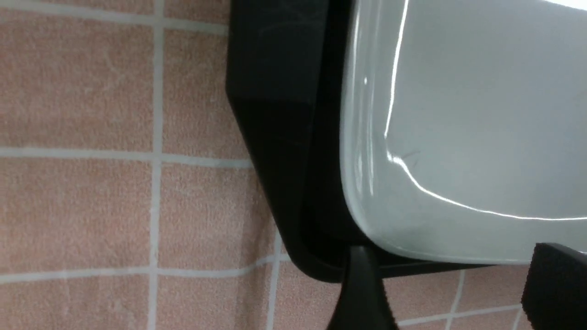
Depth to the surface at (205,250), please. Tell me briefly. From where the picture was taken, the surface at (205,250) is about 15.1 centimetres away.
What's the range from the camera to the surface at (245,199)? Tell me briefly. The distance from the camera to the surface at (245,199) is 15.1 centimetres.
How far is the surface at (409,107) from the surface at (205,250)? Tell me briefly. The surface at (409,107) and the surface at (205,250) sit about 9.2 centimetres from each other.
Is it the case that the surface at (409,107) is closer to the camera than the surface at (543,151)? yes
How far off is the surface at (70,272) from whoever took this picture? Tell me briefly. Along the camera's viewing axis, the surface at (70,272) is 13.7 centimetres out.
Depth estimate for the surface at (294,237), please. Tell me briefly. The surface at (294,237) is at a depth of 14.9 centimetres.
depth of the surface at (104,46)
Tell me briefly. Seen from the camera, the surface at (104,46) lies at a depth of 12.1 centimetres.
